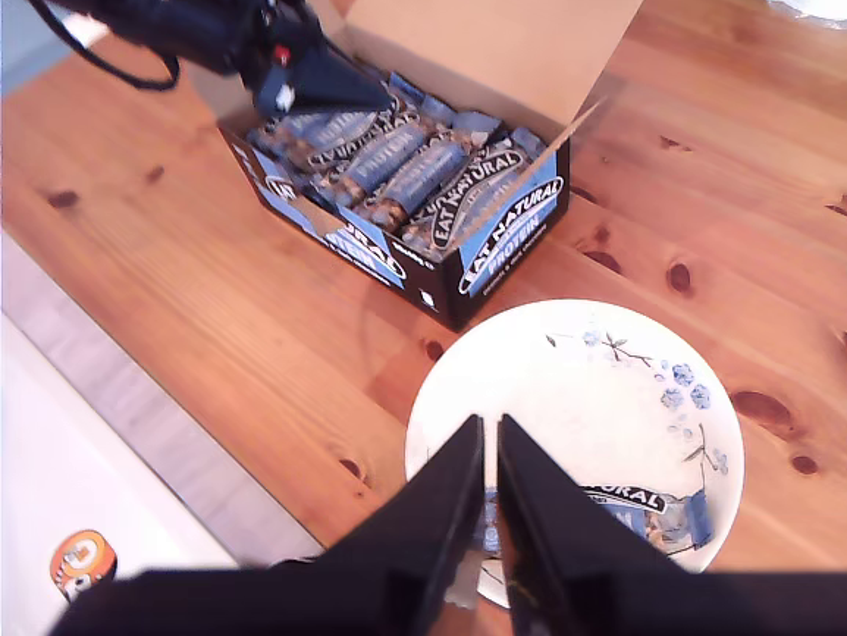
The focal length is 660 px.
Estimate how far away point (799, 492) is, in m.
0.395
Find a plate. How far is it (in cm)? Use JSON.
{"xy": [558, 382], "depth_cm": 44.3}
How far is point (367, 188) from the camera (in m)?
0.494
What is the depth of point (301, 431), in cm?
45.3
